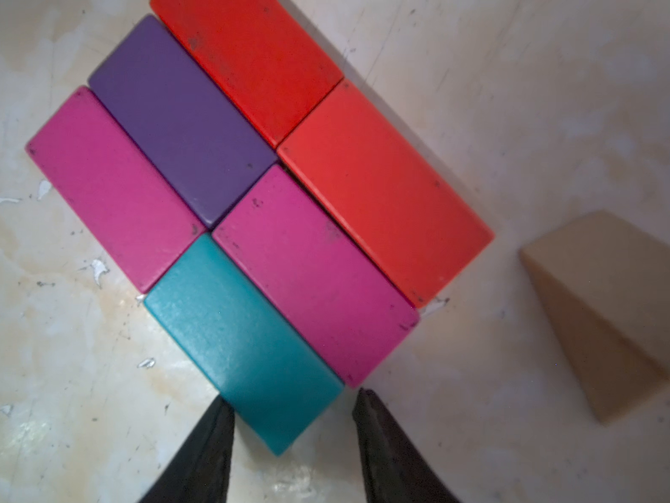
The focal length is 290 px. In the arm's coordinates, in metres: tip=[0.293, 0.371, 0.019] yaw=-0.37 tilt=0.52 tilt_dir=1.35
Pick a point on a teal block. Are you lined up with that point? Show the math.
Teal block: pixel (240, 340)
Where the gripper would land: (295, 408)
Offset right in the image ≈ -0.016 m
Offset up in the image ≈ 0.024 m
Image right, in the arm's axes = (cos(yaw), sin(yaw)) = (cos(-0.37), sin(-0.37)) = (0.932, -0.362)
Image up, in the arm's axes = (-sin(yaw), cos(yaw)) = (0.362, 0.932)
Move = offset right · image right + offset up · image up = -0.016 · (0.932, -0.362) + 0.024 · (0.362, 0.932) = (-0.006, 0.028) m
Goal = tip + move = (0.293, 0.371) + (-0.006, 0.028) = (0.287, 0.399) m
Distance to move = √((-0.006)² + 0.028²) = 0.029 m
Lined up (within 0.02 m)? 0.029 ≥ 0.02, so no
